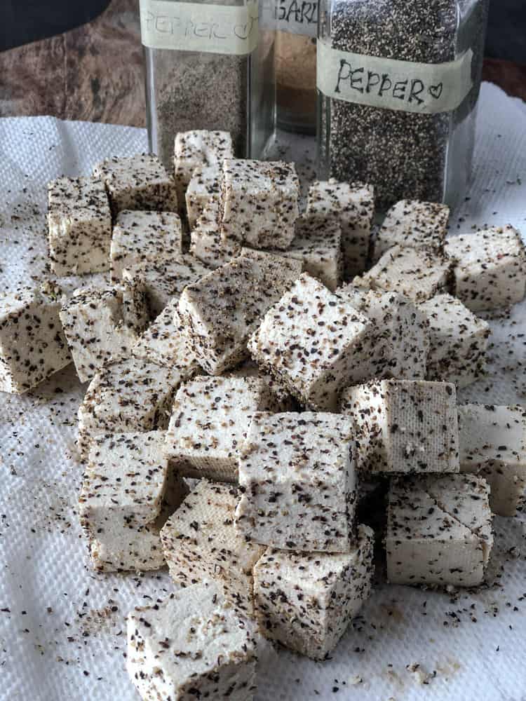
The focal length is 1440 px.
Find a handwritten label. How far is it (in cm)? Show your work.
Position in the image: (394, 80)
Edge pixels: (317, 72), (470, 89)
Size in the image = sqrt((470 - 317)**2 + (89 - 72)**2) = 154 px
Physical size ~ 4.1 cm
Depth = focal length * physical size / size in the image = 1440 * 4.1 / 154 = 38.3 cm
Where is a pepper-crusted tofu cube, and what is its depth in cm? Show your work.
Position in the image: (299, 482)
Edge pixels: (297, 549), (300, 413)
Size in the image = sqrt((300 - 297)**2 + (549 - 413)**2) = 136 px
Physical size ~ 2.7 cm
Depth = focal length * physical size / size in the image = 1440 * 2.7 / 136 = 28.6 cm
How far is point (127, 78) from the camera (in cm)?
47.6
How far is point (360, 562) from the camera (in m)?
0.291
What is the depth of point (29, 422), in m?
0.340
